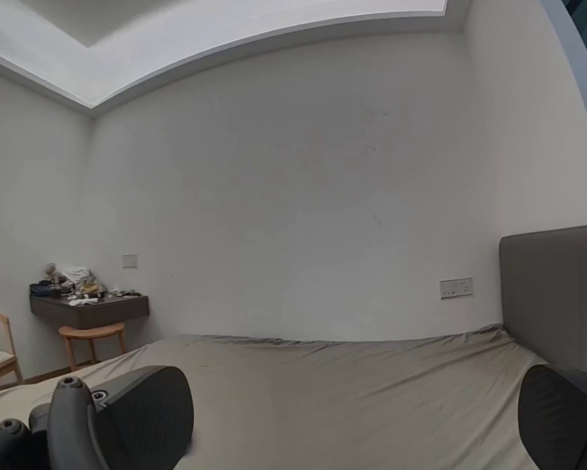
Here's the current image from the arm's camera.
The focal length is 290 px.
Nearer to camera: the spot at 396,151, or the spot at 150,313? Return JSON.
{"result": "spot at 396,151"}

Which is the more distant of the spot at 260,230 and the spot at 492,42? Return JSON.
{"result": "spot at 260,230"}

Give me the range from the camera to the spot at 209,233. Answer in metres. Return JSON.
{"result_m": 1.78}

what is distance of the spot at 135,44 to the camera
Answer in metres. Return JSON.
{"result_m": 1.83}

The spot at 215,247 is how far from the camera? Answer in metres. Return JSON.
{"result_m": 1.76}

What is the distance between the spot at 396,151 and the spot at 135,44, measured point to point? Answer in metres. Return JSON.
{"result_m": 2.22}

